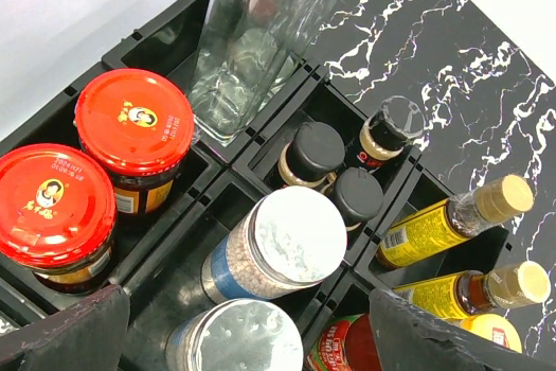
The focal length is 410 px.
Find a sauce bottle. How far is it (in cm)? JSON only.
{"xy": [442, 226], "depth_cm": 33.0}
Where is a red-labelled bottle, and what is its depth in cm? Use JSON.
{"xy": [343, 355], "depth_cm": 29.9}
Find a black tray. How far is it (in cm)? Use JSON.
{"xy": [334, 104], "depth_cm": 41.0}
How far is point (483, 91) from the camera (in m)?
0.54
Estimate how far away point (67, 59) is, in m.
0.37
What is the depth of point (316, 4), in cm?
24.8
